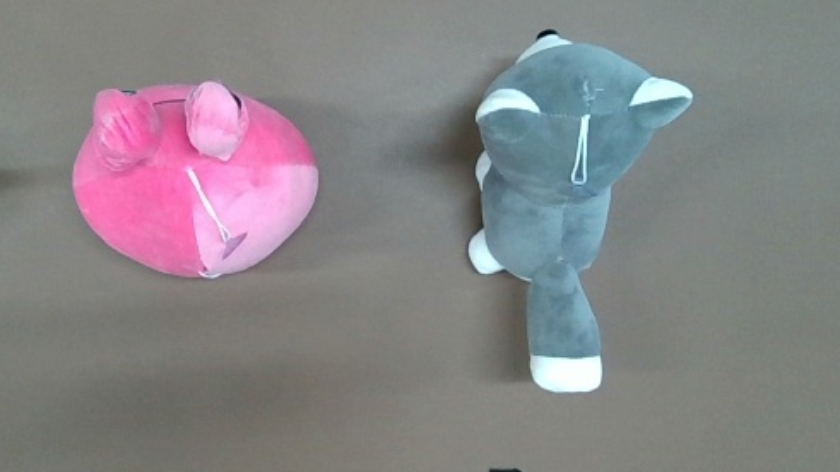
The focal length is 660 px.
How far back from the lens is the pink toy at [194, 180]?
45.5 centimeters.

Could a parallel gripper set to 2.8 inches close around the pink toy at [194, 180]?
No.

